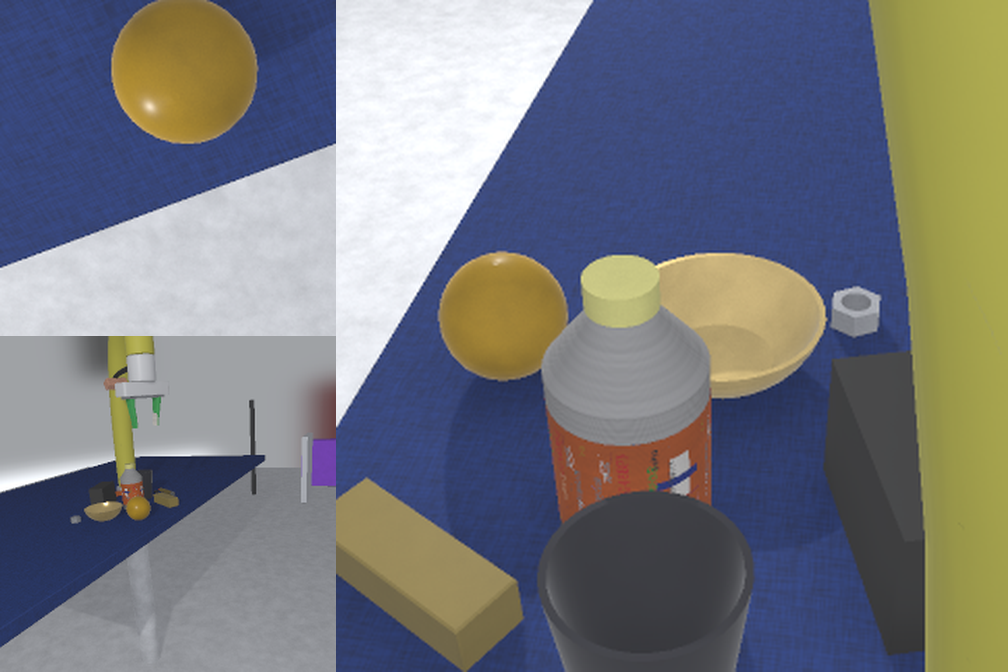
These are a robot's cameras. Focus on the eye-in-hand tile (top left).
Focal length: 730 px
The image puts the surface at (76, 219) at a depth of 17 inches.
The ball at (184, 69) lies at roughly 12 inches from the camera.
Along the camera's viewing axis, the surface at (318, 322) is 54 inches out.
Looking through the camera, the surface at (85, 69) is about 15 inches away.
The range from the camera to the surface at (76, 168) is 16 inches.
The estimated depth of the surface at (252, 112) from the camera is 15 inches.
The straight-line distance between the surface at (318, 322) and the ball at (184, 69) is 45 inches.
